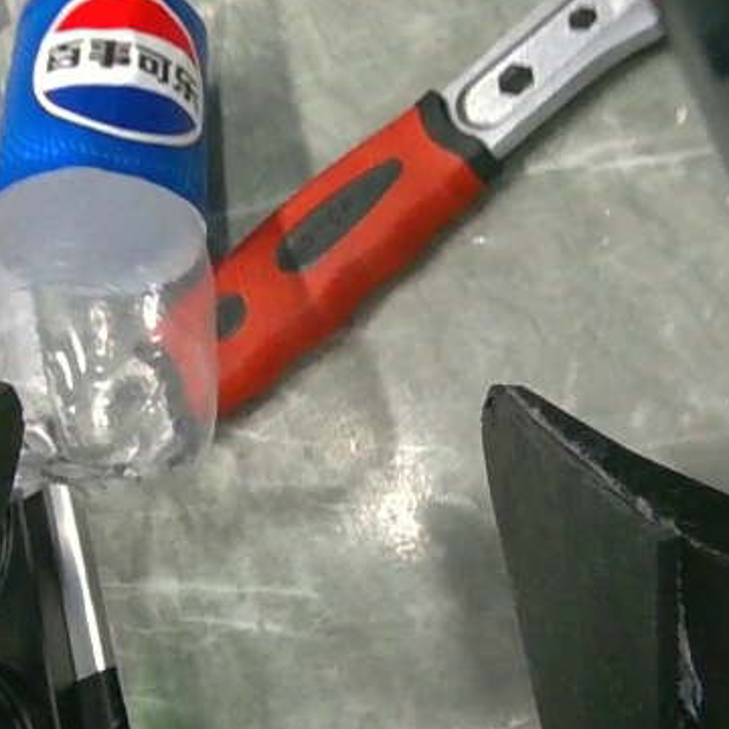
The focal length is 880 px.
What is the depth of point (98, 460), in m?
0.19
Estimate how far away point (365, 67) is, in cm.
25.3
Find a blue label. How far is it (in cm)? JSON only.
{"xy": [110, 45], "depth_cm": 22.6}
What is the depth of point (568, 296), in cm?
20.4
